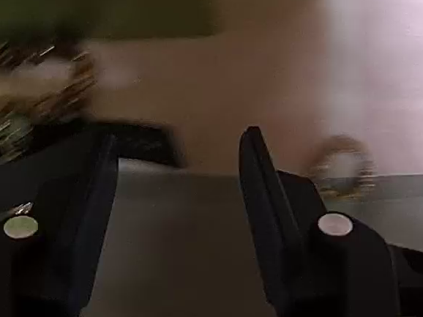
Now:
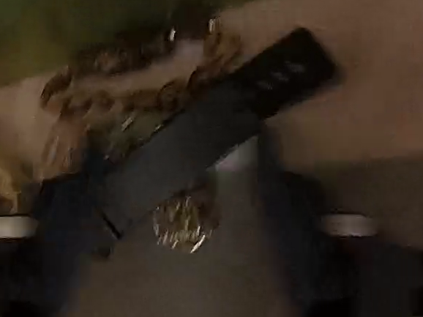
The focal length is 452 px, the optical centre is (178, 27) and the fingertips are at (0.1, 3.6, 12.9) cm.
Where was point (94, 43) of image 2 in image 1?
out of view
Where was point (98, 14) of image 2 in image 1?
out of view
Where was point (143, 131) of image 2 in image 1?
[12, 132]
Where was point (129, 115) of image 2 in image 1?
[5, 117]
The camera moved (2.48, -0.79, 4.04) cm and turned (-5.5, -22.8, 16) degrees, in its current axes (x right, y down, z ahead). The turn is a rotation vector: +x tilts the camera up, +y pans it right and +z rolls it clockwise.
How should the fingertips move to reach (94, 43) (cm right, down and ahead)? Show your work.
Same point in image 1: out of view, so can't triangulate
Depth by eye ≈ 17.2 cm
Right of the camera = (x − centre x) × depth / focal length = (94 − 178) × 17.2 / 452 = -3.2 cm
Down from the camera = (y − centre y) × depth / focal length = (43 − 27) × 17.2 / 452 = 0.6 cm
Offset = (right, down, depth) − fingertips = (-3.2, 0.6, 17.2) − (0.1, 3.6, 12.9) = (-3.3, -3.0, 4.3) cm
If I closed now, would that point be between the fingertips? no
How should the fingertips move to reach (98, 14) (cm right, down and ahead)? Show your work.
Same point in image 1: out of view, so can't triangulate
Depth by eye ≈ 14.6 cm
Right of the camera = (x − centre x) × depth / focal length = (98 − 178) × 14.6 / 452 = -2.6 cm
Down from the camera = (y − centre y) × depth / focal length = (14 − 27) × 14.6 / 452 = -0.4 cm
Offset = (right, down, depth) − fingertips = (-2.6, -0.4, 14.6) − (0.1, 3.6, 12.9) = (-2.7, -4.0, 1.7) cm
If I closed now, would that point be between the fingertips? no
